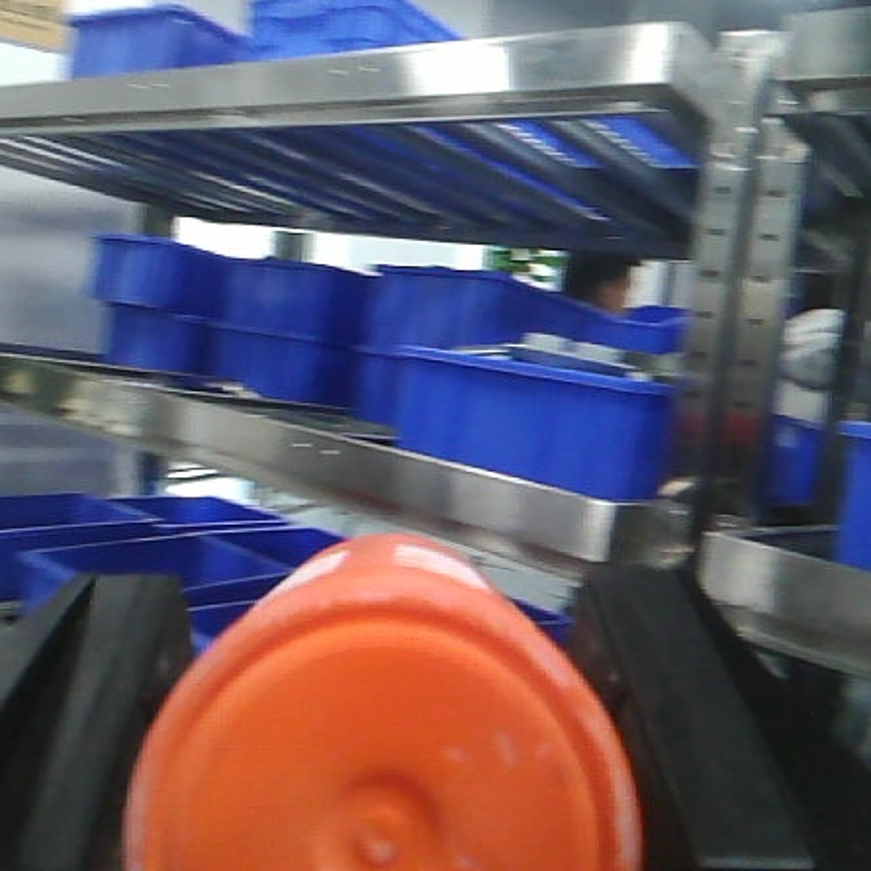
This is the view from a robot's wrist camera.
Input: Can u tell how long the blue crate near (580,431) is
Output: around 38.0 cm
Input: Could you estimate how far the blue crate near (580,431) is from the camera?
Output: around 124.7 cm
